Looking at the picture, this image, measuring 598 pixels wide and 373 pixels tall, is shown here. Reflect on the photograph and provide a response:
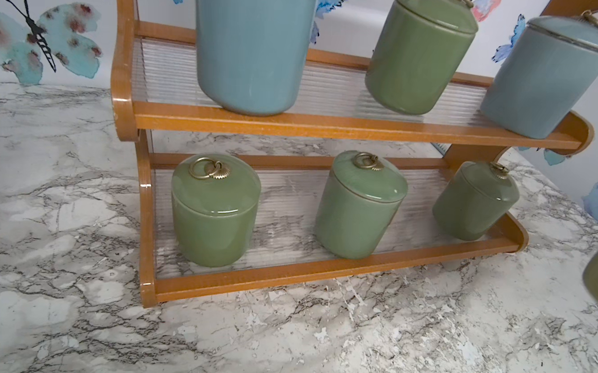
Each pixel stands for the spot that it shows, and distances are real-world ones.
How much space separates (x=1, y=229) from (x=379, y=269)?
0.379 meters

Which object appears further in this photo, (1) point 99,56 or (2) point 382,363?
(1) point 99,56

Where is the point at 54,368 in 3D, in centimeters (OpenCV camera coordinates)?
(-18.4, 12.9, 20.9)

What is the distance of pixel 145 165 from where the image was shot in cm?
27.9

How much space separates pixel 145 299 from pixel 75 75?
37.2 centimetres

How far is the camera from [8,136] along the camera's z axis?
1.169 feet

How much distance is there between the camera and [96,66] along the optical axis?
1.485 feet

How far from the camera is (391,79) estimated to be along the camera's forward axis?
28.4cm

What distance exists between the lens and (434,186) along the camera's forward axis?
497 millimetres

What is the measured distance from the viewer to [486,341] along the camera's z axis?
0.324 meters

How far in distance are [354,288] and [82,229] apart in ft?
0.954

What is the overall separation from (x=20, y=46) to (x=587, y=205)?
40.09 inches

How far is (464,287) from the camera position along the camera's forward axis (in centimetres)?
37.4

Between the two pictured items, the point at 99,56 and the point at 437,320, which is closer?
the point at 437,320

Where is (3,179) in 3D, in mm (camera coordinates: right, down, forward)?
(-312, -5, 313)

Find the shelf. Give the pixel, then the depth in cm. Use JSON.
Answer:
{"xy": [324, 123], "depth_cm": 24.1}

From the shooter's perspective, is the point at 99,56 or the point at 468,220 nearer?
the point at 468,220

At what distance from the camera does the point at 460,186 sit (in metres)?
0.383
